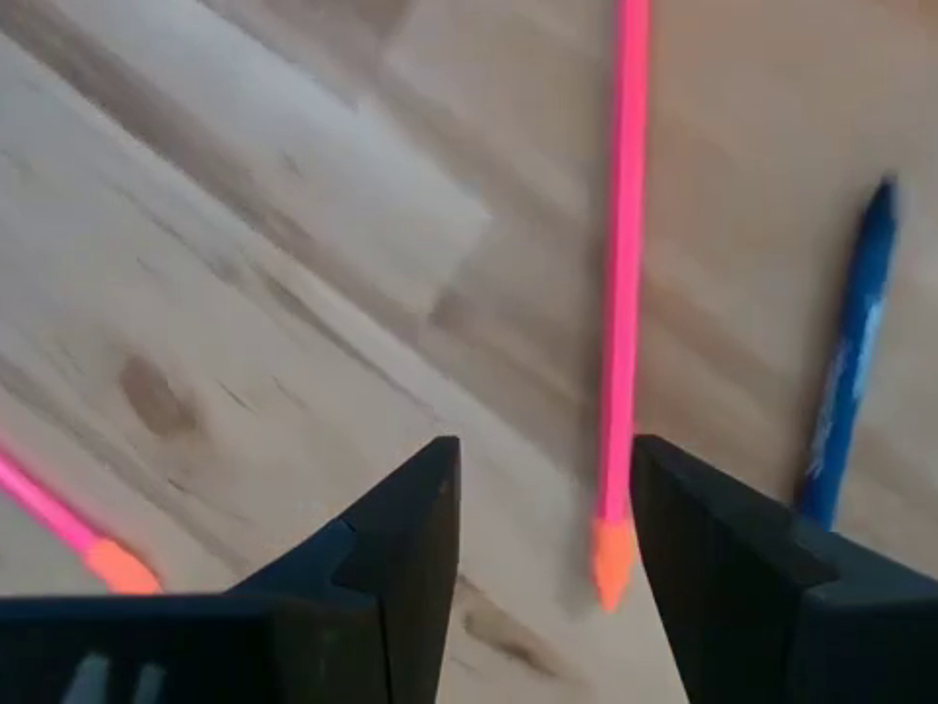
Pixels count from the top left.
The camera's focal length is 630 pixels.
Loading items starting from the right side of the image, is the blue pen at (851, 352) loaded after or before the pink pencil at (626, 272)?
Before.
Poking the pink pencil at (626, 272) so it moves toward the image's vertical centre line: left or right side?
Right.
